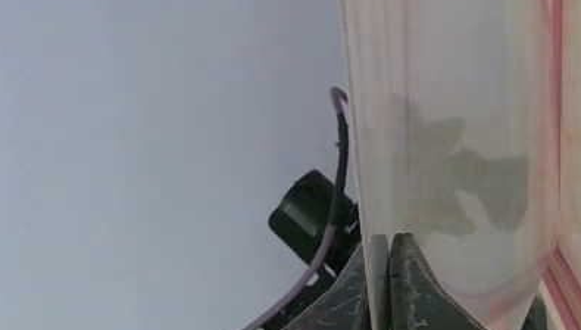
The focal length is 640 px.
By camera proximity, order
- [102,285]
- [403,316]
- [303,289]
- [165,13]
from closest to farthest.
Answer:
[403,316], [303,289], [165,13], [102,285]

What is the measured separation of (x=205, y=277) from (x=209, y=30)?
29.6cm

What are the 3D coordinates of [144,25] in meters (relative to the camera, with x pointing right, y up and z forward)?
(-0.161, 0.159, 0.765)

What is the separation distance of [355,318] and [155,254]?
29.32 inches

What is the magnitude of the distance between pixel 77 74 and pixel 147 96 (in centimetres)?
8.5

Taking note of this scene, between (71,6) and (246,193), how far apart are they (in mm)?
290

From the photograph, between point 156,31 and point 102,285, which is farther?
point 102,285

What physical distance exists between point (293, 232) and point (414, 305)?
1.591 feet

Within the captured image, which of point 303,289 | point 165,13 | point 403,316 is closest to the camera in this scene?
point 403,316

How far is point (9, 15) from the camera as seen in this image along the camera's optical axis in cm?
79.1

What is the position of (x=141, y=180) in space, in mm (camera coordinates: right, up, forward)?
(-171, -18, 798)

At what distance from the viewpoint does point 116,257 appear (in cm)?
82.1

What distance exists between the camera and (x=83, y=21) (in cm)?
77.6

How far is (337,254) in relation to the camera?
575mm

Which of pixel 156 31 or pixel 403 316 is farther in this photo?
pixel 156 31

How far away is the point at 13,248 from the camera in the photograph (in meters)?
0.842

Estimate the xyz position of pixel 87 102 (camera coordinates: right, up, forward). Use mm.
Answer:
(-231, 73, 793)

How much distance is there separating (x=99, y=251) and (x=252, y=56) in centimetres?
30.3

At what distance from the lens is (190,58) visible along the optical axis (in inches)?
30.01

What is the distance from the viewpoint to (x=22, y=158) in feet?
2.688

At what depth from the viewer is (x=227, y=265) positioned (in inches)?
31.49

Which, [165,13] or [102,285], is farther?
[102,285]

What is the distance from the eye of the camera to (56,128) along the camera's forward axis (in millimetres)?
805
